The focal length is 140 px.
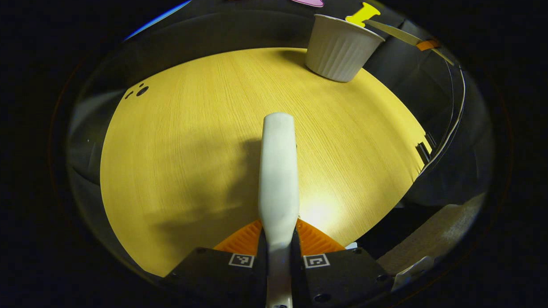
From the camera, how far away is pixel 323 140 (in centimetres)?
23.7

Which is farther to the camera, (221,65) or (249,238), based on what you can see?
(221,65)

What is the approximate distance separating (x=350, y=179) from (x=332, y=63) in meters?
0.341

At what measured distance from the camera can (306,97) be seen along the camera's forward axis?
0.289 m

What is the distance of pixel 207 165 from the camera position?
19.0 centimetres

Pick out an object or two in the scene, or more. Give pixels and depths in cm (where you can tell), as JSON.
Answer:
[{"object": "white broom", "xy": [278, 170], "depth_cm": 12.0}, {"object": "white ribbed garbage bin", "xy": [339, 48]}, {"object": "wooden table", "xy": [180, 148], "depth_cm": 19.5}, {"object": "white cable", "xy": [463, 99]}]

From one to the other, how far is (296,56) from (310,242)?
60.4 centimetres

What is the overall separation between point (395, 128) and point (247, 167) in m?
0.420

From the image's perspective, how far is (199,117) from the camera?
22.7cm

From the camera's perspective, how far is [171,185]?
0.166 meters

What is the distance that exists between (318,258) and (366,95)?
479 millimetres

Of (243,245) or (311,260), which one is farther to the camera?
(243,245)

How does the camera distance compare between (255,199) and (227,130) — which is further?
(227,130)

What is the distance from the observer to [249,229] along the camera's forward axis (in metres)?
0.115

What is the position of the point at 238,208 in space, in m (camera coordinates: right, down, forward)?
(-0.046, 0.081, 0.169)

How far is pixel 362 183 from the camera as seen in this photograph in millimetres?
208

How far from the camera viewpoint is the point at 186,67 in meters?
0.316

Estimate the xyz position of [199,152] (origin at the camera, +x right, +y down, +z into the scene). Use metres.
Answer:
(-0.114, -0.003, 0.197)
